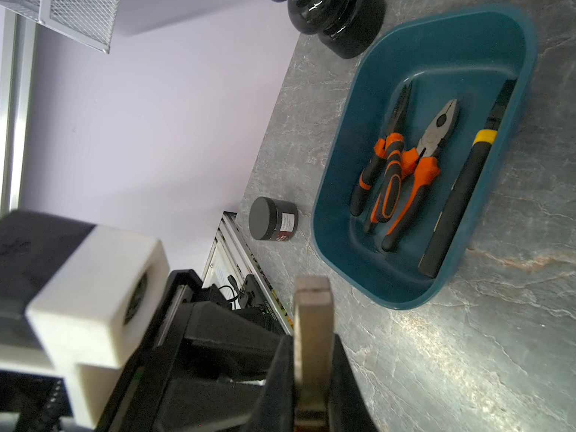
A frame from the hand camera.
Could you tell me how far apart the spot at 467,340 and the spot at 469,18 really are (m)?
0.262 m
Compare the spot at 568,258 with the spot at 383,338: which one is closer to the camera?
the spot at 568,258
Pick the nearer of the spot at 50,235 and the spot at 467,340.
the spot at 50,235
What's the range from the camera to the spot at 90,126 (m)?
0.487 m
